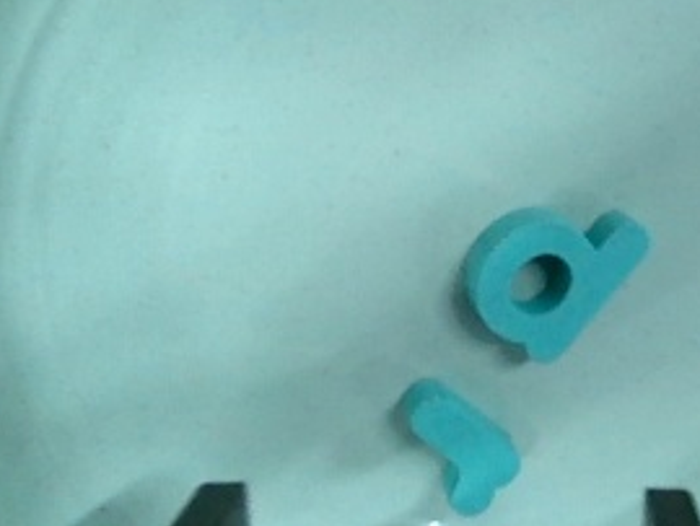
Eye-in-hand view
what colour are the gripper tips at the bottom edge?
Black or very dark
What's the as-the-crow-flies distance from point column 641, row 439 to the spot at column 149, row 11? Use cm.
12.2
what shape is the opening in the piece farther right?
Round, roughly circular
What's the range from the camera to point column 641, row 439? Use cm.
19.7
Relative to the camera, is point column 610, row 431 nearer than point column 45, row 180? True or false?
false
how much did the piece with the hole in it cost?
Can't tell from the photo
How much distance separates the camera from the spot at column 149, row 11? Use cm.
16.1
